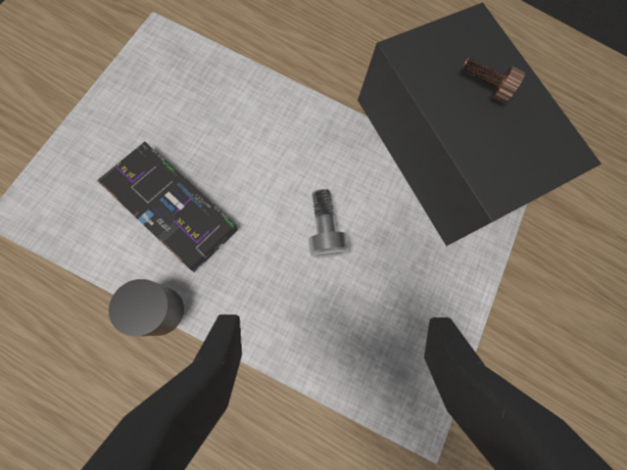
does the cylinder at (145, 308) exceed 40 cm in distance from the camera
no
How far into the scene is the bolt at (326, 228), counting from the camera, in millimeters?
351 mm
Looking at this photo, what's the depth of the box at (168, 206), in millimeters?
351 mm
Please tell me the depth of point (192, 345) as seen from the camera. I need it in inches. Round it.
13 in
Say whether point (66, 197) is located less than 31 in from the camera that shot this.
yes
